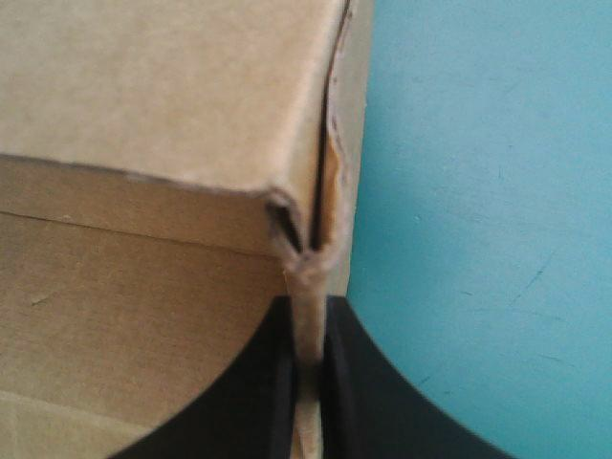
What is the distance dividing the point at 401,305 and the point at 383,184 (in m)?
0.068

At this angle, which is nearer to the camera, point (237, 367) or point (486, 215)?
point (237, 367)

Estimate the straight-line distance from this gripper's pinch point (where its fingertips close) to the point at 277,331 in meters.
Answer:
0.026

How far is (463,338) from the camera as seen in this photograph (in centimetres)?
25.6

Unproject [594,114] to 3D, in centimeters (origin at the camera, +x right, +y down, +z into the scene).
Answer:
(14.4, -4.6, 23.8)

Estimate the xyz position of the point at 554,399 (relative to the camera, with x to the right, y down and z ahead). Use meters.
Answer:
(0.131, 0.101, 0.251)

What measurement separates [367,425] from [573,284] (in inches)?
8.63

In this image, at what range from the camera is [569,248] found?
244 mm

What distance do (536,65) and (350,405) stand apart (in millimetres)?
225

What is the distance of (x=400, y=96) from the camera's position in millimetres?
253

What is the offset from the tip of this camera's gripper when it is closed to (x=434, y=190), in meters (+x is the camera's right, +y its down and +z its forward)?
(0.068, -0.041, 0.131)

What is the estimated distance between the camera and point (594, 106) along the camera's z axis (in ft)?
0.780

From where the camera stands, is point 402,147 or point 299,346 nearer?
point 299,346

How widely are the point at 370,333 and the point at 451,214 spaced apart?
79 mm

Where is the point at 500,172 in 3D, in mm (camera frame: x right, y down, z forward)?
(102, -18, 247)

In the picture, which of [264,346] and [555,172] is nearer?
[264,346]

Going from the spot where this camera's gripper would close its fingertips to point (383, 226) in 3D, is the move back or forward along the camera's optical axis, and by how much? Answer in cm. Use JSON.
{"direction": "forward", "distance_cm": 13.6}

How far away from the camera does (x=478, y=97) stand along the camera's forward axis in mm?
247

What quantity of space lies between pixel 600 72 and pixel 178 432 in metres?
0.256

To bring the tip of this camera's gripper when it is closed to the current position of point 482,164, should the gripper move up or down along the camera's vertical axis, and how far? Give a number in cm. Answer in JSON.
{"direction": "up", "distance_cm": 5.4}

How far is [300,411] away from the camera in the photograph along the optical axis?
10.1 cm

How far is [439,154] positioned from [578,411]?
0.501ft

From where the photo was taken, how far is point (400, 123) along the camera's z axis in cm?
25.4

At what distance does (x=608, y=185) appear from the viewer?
23.9 centimetres

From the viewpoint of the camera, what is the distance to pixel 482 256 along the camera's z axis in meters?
0.251
